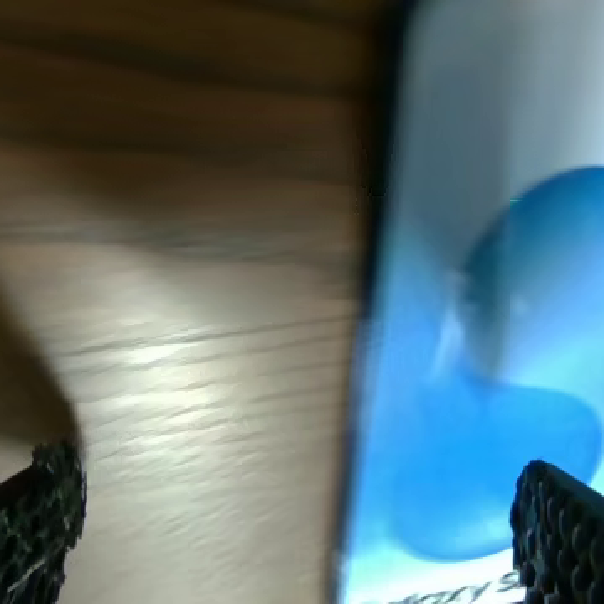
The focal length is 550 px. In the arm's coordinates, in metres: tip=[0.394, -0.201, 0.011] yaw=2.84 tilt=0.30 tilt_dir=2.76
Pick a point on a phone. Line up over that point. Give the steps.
Phone: at (591, 109)
Going straight down, the gripper lands at: (266, 424)
Error right in the image ~ 0.054 m
Error up in the image ~ 0.062 m
Image right, in the arm's axes = (cos(yaw), sin(yaw)) = (cos(2.84), sin(2.84)) = (-0.955, 0.297)
Image up, in the arm's axes = (-sin(yaw), cos(yaw)) = (-0.297, -0.955)
Move = error right * image right + error up * image up = 0.054 * (-0.955, 0.297) + 0.062 * (-0.297, -0.955) = (-0.070, -0.043) m
New position = tip + move = (0.394, -0.201) + (-0.070, -0.043) = (0.324, -0.244) m
Distance to move = sqrt((-0.070)**2 + (-0.043)**2) = 0.082 m
Lined up already (within 0.02 m)? 0.082 >= 0.02, so no
